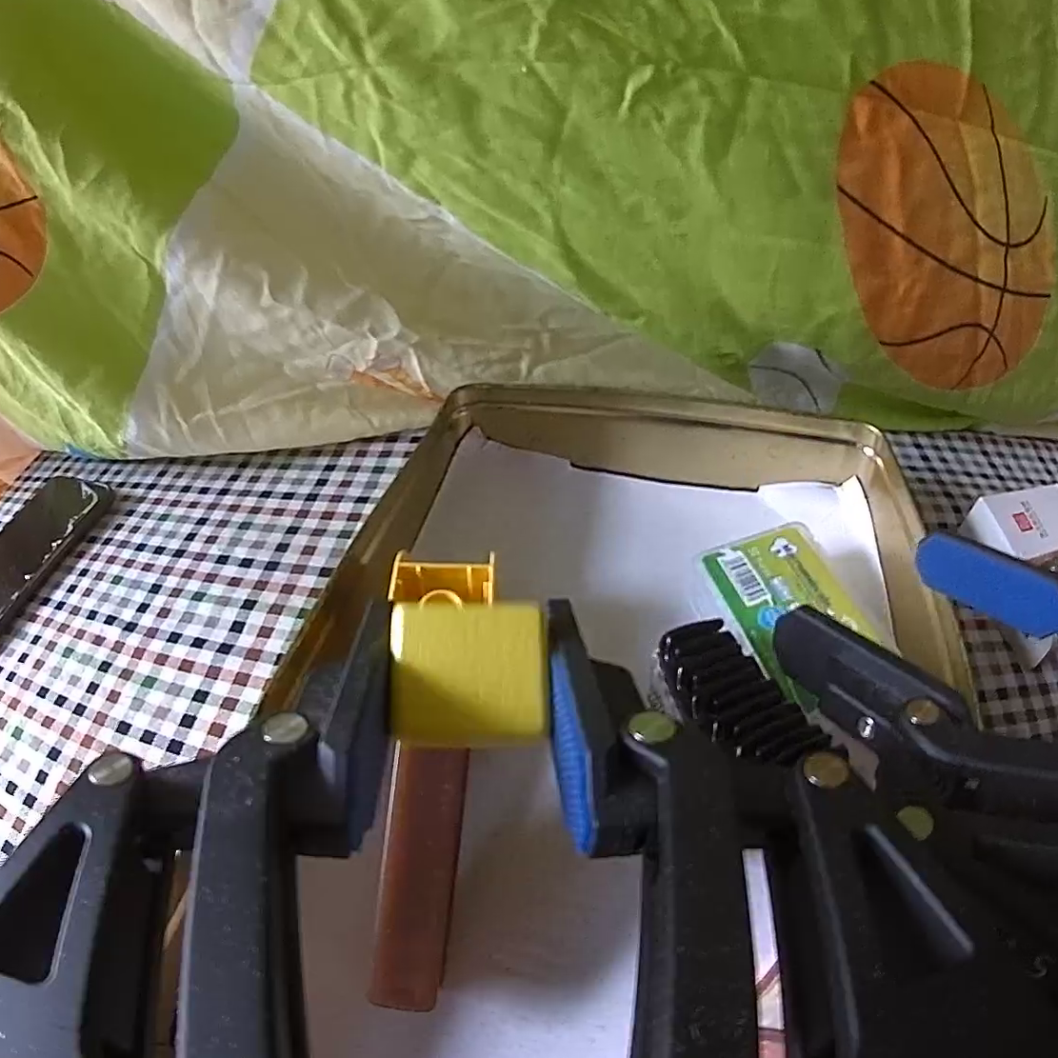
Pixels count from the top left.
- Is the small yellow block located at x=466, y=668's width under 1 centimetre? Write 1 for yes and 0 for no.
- 0
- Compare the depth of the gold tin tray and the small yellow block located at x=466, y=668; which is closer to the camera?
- The small yellow block
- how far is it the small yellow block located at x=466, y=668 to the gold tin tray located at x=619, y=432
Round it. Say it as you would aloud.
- Eighteen centimetres
